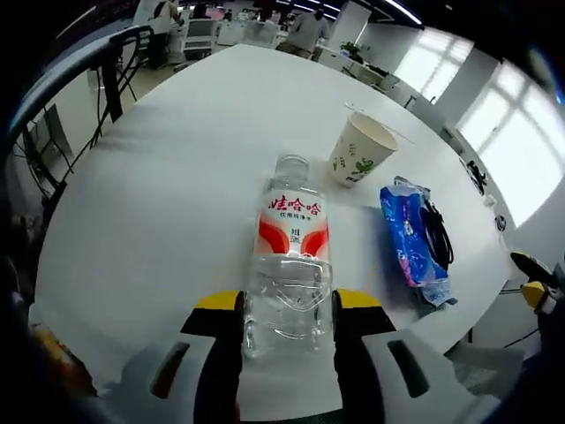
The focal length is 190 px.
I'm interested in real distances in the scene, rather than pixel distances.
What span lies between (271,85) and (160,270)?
1.391 feet

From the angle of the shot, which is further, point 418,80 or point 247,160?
point 418,80

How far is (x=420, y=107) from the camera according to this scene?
128.3 centimetres

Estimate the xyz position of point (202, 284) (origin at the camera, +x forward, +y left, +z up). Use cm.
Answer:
(12.7, 6.7, -5.9)

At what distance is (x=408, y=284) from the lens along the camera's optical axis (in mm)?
145

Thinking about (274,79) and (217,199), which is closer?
(217,199)

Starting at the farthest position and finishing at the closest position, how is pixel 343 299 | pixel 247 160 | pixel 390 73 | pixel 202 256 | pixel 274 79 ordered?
1. pixel 390 73
2. pixel 274 79
3. pixel 247 160
4. pixel 202 256
5. pixel 343 299

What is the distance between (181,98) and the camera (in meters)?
0.247

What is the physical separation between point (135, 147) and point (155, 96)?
0.517 feet

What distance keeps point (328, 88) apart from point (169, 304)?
62.2 cm

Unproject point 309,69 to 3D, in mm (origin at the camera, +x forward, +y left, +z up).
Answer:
(580, -83, 557)

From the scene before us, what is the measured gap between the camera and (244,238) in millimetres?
160

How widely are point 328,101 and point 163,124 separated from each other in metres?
0.380

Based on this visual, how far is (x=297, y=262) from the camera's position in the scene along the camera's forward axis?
4.13 inches

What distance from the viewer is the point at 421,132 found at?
667mm

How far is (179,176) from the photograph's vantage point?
0.560ft

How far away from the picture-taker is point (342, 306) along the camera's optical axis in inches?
3.29

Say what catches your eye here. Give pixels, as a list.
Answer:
- water bottle (290,265)
